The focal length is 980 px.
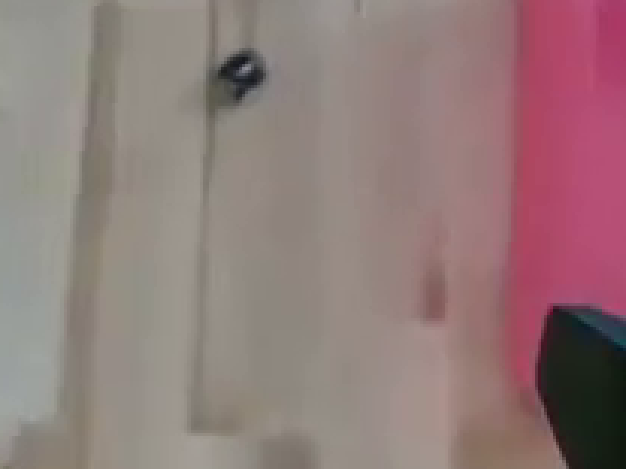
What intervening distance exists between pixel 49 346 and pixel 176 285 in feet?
0.159

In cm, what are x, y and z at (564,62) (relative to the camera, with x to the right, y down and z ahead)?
(7.9, -5.6, 34.2)

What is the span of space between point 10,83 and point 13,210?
4.9 centimetres

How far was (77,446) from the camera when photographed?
12.59 inches

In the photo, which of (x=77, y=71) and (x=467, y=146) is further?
(x=467, y=146)

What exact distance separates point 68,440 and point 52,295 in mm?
49

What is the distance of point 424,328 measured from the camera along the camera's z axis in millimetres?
359

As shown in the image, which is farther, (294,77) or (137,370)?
(294,77)

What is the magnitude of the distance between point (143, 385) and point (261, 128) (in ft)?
0.338

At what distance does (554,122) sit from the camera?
346mm

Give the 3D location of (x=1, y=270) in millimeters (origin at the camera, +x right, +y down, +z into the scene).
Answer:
(-107, 13, 329)

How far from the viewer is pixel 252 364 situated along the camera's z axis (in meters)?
0.341

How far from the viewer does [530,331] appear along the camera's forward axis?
35.0 centimetres

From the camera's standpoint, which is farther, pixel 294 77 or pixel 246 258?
pixel 294 77

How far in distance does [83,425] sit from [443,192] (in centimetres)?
15.3

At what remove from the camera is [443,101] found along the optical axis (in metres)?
0.386

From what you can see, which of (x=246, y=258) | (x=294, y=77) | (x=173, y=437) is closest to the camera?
(x=173, y=437)

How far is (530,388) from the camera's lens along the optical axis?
0.360 metres

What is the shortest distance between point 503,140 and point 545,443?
10.9 centimetres

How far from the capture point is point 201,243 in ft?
1.144

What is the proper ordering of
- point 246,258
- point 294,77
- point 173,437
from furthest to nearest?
1. point 294,77
2. point 246,258
3. point 173,437

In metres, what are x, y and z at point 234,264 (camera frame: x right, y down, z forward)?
(-0.028, 0.010, 0.349)

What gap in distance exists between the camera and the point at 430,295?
0.363m
